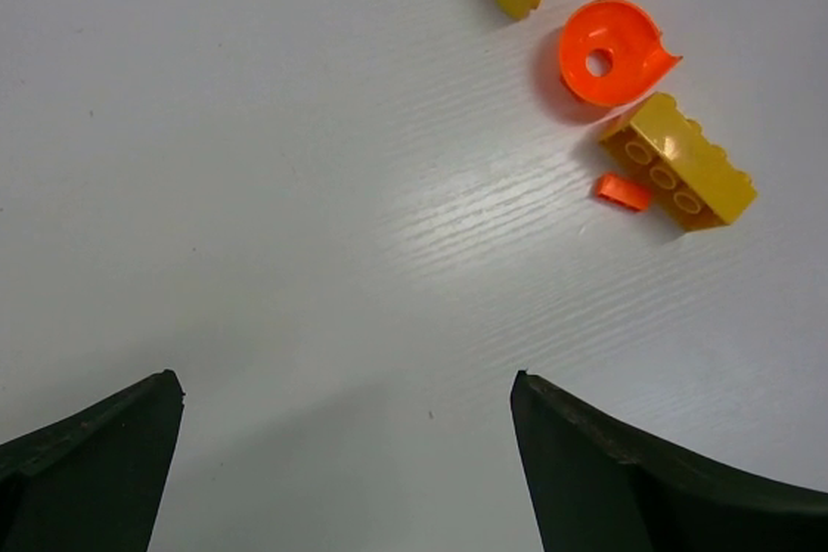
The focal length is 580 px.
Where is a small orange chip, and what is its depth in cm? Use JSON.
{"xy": [623, 189], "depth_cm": 26.7}
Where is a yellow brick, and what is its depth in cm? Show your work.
Location: (676, 157)
Edge pixels: (628, 113), (733, 221)
Size in the image = √((733 − 628)² + (221 − 113)²) = 151 px
True size ≈ 6.5 cm
Depth = focal length × true size / size in the image = 580 × 6.5 / 151 = 25.0 cm
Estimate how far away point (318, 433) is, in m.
0.269
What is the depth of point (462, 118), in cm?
26.9
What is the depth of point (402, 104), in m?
0.267
